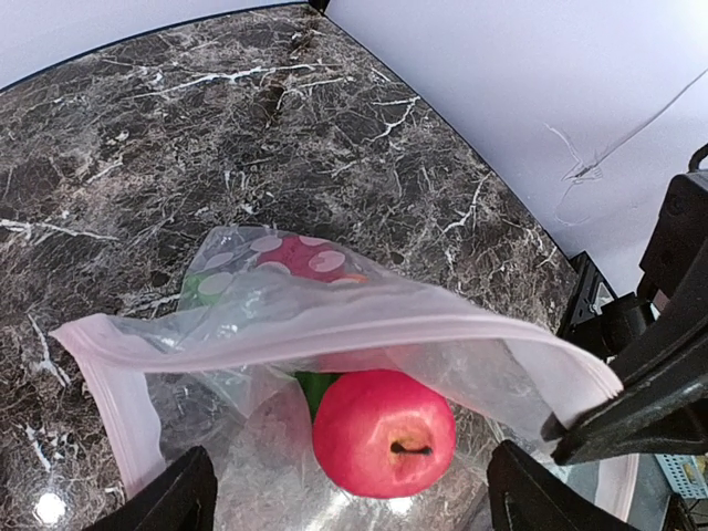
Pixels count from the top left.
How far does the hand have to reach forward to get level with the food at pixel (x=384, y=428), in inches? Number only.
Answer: 2.4
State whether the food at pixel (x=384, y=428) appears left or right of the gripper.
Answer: right
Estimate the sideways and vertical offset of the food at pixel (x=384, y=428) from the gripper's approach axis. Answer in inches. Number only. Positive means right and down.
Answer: (0.6, 2.0)
